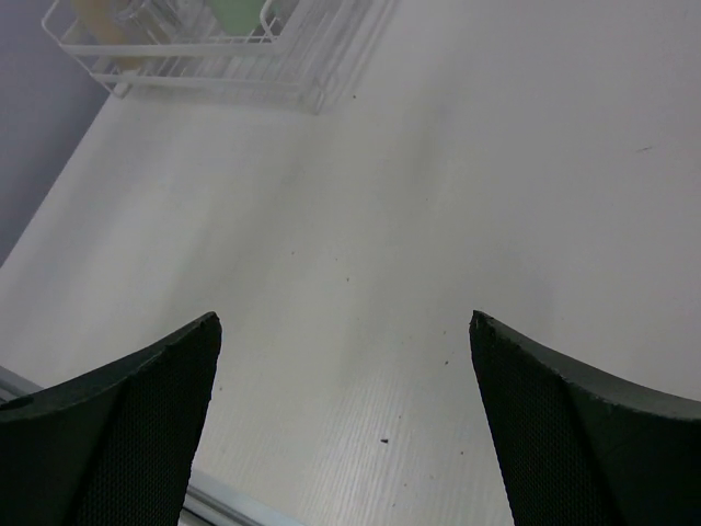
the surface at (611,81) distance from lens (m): 0.399
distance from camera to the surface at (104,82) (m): 0.702
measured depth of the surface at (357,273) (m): 0.405
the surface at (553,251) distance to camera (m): 0.351
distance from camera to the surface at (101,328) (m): 0.492
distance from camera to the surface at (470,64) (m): 0.467
